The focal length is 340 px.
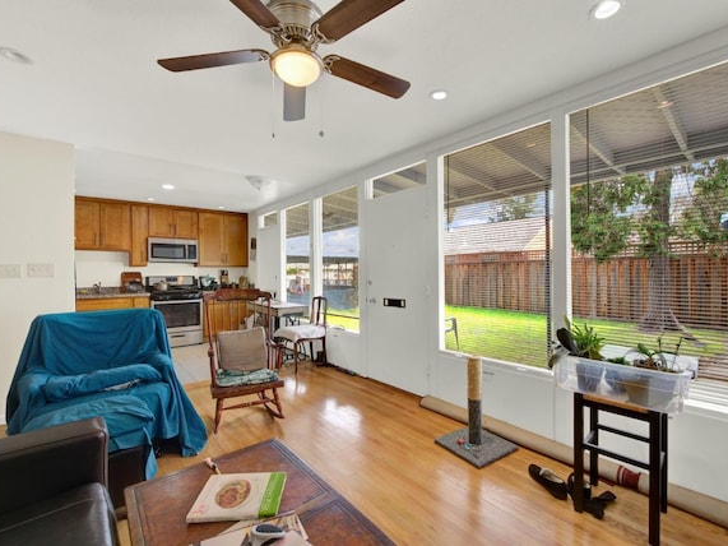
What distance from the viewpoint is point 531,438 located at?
7.93 ft

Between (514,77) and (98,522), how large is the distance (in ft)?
9.73

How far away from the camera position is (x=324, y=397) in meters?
3.47

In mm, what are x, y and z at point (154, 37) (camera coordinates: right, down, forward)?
(-1063, -1199, 1778)

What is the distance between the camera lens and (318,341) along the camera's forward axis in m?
4.84

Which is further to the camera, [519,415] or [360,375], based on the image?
[360,375]

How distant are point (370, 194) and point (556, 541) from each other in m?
3.36

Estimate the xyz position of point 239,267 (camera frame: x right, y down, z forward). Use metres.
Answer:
(-2.52, -0.12, 7.02)

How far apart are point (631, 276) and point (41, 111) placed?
4244 millimetres

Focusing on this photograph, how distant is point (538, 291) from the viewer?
2542mm

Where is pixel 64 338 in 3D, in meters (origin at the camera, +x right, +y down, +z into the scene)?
(-2.13, 0.47, 2.51)

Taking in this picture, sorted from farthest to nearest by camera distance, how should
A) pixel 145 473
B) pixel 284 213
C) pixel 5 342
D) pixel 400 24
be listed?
pixel 284 213 > pixel 5 342 > pixel 145 473 > pixel 400 24

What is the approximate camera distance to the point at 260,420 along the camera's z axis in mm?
2983

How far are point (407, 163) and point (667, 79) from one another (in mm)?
2036

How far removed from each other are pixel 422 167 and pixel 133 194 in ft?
14.6

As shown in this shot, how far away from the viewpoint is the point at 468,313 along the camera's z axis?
303 cm

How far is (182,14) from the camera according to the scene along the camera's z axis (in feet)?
5.27

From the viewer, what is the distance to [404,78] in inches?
84.1

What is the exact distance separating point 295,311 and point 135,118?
293 centimetres

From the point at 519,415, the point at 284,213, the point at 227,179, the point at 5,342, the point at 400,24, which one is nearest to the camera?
the point at 400,24

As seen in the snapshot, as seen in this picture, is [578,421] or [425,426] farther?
[425,426]

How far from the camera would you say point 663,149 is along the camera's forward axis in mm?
1960

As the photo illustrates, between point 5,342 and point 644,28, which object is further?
point 5,342
